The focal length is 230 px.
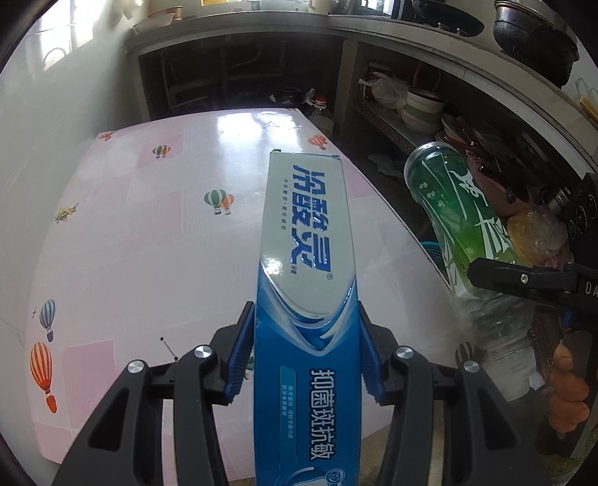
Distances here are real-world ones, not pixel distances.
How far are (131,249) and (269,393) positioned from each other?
0.827ft

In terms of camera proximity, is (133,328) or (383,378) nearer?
(383,378)

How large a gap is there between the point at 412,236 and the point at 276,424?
26.6cm

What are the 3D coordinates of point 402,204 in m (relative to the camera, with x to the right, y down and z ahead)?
(0.482, -0.183, 1.014)

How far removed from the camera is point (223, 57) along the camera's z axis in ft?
3.25

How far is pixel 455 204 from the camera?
155 mm

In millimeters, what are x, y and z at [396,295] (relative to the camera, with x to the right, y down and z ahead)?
(101, 53, 222)

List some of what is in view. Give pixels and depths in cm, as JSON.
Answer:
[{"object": "table", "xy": [148, 262], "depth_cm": 22.6}]

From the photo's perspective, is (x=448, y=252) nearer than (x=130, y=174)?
Yes

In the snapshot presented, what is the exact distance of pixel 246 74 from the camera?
1111 mm

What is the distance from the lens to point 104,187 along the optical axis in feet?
0.99

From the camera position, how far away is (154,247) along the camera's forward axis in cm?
23.8

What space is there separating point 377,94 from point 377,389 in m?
1.09

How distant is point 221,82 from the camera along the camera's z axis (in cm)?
112.8

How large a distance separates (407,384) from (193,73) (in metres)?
1.65

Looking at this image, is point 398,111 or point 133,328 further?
point 398,111

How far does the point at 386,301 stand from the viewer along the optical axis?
21.7 cm

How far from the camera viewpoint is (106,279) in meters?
0.20
